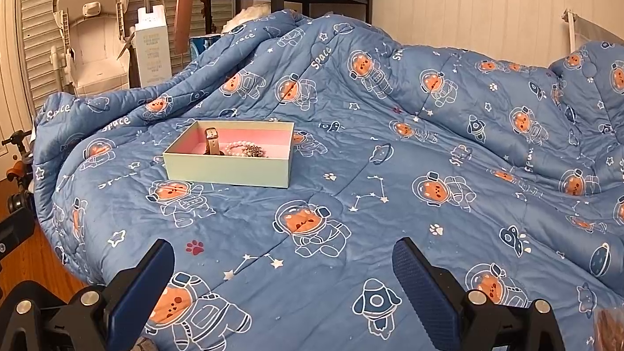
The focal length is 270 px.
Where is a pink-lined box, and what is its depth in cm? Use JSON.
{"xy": [187, 162], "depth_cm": 40.2}
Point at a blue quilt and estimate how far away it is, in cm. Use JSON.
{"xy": [283, 314], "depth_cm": 22.0}
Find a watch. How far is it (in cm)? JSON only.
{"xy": [212, 136], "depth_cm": 44.9}
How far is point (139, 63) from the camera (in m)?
0.78
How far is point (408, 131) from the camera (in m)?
0.58
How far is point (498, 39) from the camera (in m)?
0.93
